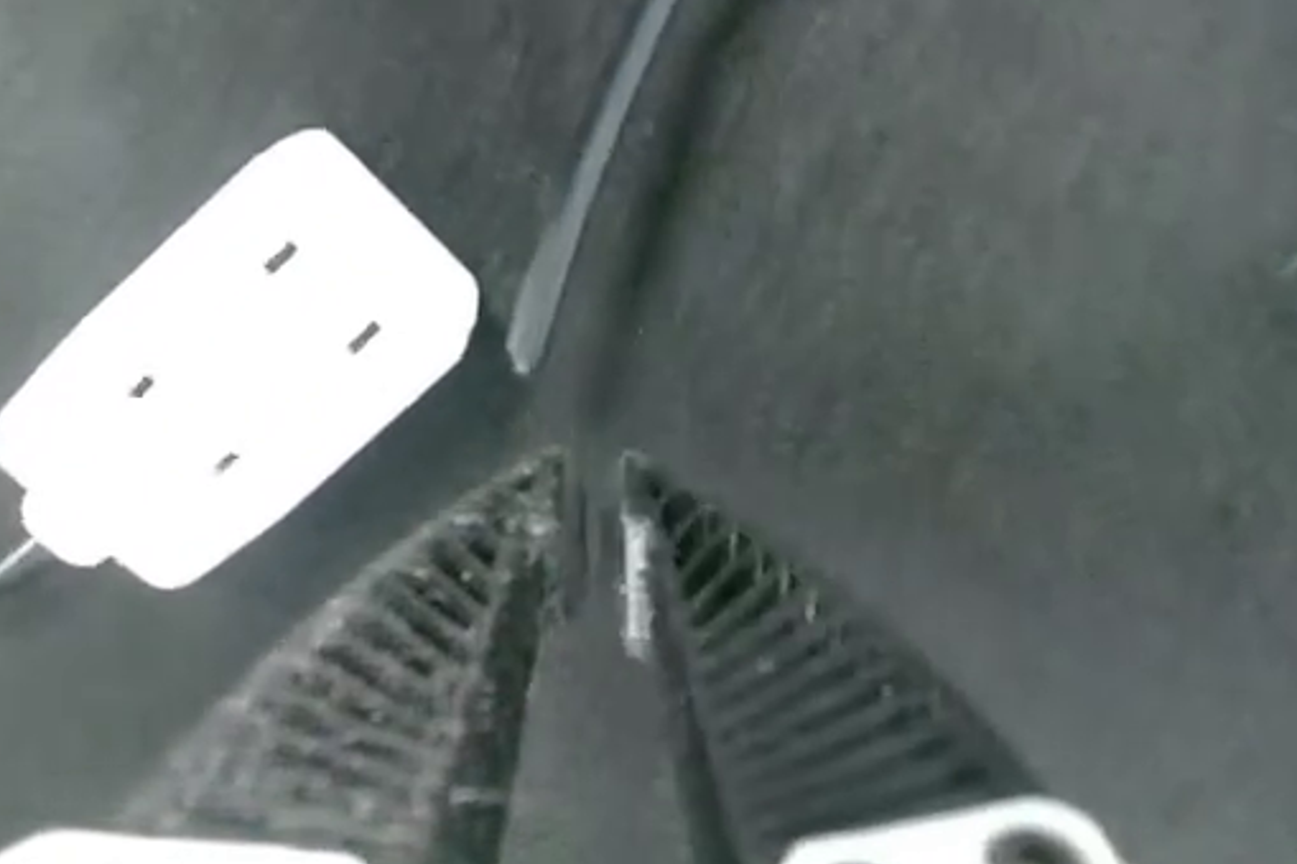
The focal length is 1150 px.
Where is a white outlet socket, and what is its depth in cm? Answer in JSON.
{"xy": [238, 360], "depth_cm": 12.5}
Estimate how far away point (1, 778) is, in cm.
15.2
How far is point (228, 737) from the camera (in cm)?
8.8
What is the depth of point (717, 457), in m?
0.144
